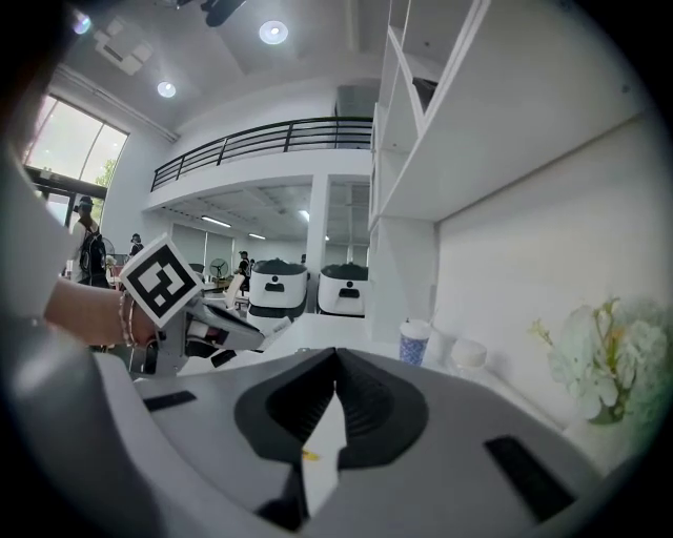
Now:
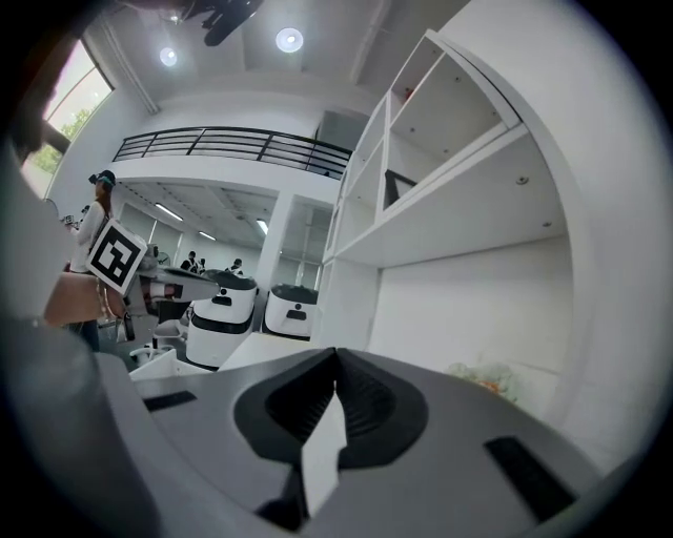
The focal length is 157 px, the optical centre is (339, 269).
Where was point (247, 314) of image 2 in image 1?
[301, 298]
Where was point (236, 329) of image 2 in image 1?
[291, 313]
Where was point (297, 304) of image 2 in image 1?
[348, 282]
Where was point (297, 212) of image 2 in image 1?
[335, 193]
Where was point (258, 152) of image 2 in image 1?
[283, 144]
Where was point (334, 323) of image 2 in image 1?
[389, 293]
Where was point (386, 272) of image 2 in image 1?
[443, 226]
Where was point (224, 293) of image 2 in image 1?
[276, 280]
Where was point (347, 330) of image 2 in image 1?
[405, 300]
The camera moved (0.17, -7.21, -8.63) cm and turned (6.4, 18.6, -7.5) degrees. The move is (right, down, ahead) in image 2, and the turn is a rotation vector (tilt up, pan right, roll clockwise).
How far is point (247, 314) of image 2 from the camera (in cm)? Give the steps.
Match in image 1: (301, 298)
Lens distortion: too large to triangulate
Depth ≈ 128.8 cm
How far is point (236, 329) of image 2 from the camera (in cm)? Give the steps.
Match in image 1: (291, 313)
Lens distortion: too large to triangulate
Depth ≈ 118.2 cm
